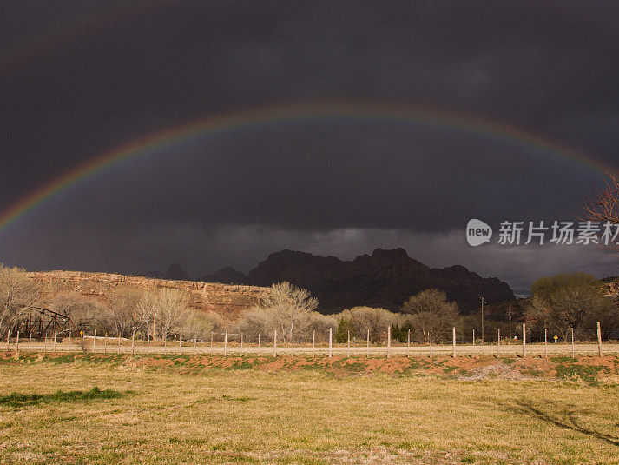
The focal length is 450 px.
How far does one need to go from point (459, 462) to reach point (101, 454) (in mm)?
7504

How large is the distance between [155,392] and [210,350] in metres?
25.9

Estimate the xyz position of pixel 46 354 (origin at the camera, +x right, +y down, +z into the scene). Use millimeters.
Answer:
(-25060, 11609, 42589)

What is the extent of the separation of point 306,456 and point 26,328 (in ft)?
272

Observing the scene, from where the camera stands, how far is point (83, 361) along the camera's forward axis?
38.4 meters

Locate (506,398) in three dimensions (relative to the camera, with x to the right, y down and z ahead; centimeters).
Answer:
(854, 719, 1925)

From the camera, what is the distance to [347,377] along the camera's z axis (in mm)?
27811

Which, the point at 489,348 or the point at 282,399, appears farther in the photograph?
the point at 489,348

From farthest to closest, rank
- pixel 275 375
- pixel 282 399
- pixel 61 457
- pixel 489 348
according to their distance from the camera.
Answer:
1. pixel 489 348
2. pixel 275 375
3. pixel 282 399
4. pixel 61 457

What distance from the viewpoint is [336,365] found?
3100 centimetres

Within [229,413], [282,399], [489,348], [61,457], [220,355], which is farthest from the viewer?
[489,348]

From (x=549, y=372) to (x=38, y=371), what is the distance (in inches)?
1334

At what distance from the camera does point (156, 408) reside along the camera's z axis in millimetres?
15993

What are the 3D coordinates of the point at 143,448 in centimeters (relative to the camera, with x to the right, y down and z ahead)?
(-368, 481, 992)

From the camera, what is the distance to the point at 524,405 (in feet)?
57.4

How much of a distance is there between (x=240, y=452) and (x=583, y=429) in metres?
9.94

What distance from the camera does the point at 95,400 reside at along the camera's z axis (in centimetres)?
1774

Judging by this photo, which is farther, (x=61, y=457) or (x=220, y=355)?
(x=220, y=355)

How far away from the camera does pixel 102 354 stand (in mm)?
41340

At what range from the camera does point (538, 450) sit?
1032 centimetres

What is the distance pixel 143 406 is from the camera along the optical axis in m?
16.4

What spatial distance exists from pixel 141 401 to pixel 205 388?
582 cm

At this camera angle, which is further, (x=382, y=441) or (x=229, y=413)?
(x=229, y=413)
